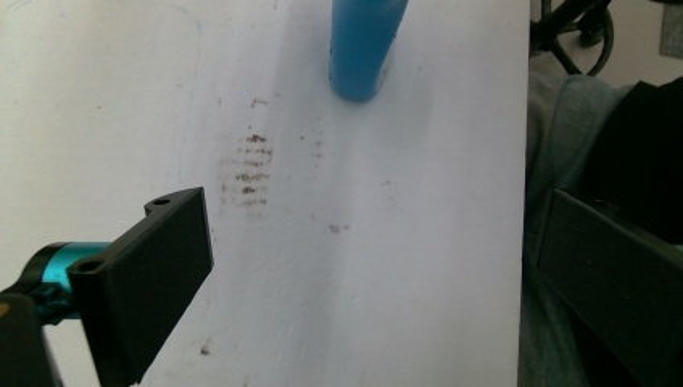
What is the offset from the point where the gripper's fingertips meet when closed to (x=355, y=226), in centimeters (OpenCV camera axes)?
(0.2, 2.1, 18.5)

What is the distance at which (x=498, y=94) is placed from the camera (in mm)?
317

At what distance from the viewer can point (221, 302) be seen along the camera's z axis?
11.32 inches

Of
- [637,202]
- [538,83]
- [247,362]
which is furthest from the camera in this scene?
[538,83]

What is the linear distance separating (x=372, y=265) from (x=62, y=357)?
0.856ft

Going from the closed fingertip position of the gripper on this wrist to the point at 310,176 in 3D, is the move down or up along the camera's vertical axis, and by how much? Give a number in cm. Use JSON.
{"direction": "up", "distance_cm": 2.2}

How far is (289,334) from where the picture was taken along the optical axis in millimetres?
286

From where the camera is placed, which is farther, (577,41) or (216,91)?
(577,41)

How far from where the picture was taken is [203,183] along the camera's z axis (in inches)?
11.77

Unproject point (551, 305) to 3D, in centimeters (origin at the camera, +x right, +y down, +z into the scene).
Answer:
(23.1, 12.3, 38.2)

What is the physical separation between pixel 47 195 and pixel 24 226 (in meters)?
0.030

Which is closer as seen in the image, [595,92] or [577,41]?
[595,92]

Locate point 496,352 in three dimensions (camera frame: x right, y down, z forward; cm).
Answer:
(12.9, 13.2, 28.9)

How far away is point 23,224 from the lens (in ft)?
0.953

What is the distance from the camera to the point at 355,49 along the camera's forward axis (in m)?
0.235

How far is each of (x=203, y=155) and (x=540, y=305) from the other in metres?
0.386

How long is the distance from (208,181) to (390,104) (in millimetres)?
173

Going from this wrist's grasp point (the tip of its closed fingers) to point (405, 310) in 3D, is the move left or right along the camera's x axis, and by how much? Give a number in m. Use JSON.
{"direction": "right", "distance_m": 0.043}

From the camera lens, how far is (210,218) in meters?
0.296

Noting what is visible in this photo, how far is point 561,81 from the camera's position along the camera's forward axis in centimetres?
44.5

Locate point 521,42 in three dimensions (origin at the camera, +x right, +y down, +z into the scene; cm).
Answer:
(16.7, -14.0, 32.3)

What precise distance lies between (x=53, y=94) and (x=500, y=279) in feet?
1.376

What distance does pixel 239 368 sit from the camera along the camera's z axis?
0.923 ft

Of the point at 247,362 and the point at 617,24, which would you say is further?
the point at 617,24

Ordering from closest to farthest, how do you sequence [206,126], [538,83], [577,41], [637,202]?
[206,126], [637,202], [538,83], [577,41]

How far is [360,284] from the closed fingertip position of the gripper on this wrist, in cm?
19.2

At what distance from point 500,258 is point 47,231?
15.08 inches
